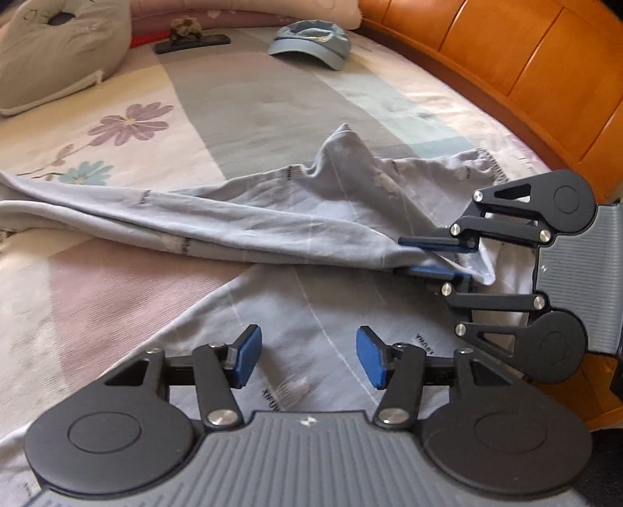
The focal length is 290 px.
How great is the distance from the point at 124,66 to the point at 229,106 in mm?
291

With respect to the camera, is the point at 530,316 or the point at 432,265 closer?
the point at 530,316

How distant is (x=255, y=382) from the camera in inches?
6.05

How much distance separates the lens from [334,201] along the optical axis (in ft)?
0.791

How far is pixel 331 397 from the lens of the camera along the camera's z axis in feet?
0.525

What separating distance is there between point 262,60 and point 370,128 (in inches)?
10.34

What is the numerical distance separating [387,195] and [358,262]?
0.221ft

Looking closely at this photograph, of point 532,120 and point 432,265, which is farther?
point 532,120

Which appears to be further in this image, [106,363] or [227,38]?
[227,38]

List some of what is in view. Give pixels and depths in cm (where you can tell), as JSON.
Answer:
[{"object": "dark hair clip", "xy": [191, 39], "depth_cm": 43.7}, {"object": "grey cushion", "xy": [58, 51]}, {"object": "blue cap", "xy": [312, 43], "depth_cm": 45.2}, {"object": "pale blue-grey garment", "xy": [273, 218], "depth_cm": 20.9}, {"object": "flowered bedsheet", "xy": [129, 125], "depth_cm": 26.7}]

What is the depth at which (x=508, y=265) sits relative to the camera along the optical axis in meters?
0.266

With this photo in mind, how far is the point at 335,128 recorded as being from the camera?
12.99 inches

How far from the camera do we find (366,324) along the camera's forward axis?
192 mm

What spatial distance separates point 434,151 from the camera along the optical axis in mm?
360

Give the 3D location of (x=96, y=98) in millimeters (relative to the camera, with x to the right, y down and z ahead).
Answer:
(-314, -245, 292)

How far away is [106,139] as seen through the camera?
0.816 feet

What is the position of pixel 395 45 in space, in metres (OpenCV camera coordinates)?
(0.284, -0.712, 0.721)

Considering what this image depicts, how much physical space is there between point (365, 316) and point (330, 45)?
1.836ft
